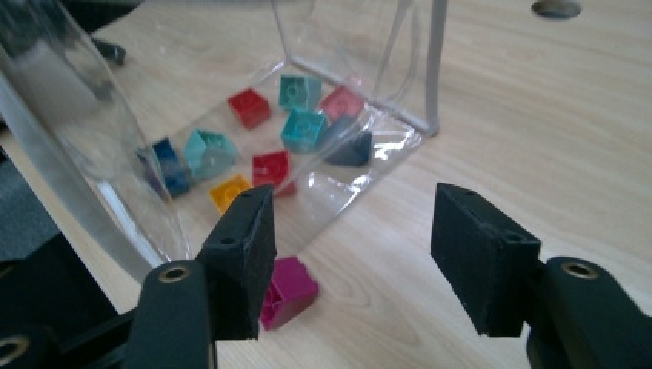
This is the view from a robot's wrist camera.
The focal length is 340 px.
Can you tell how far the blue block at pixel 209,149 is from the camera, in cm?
about 29.0 cm
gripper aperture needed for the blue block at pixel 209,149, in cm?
about 4.4 cm
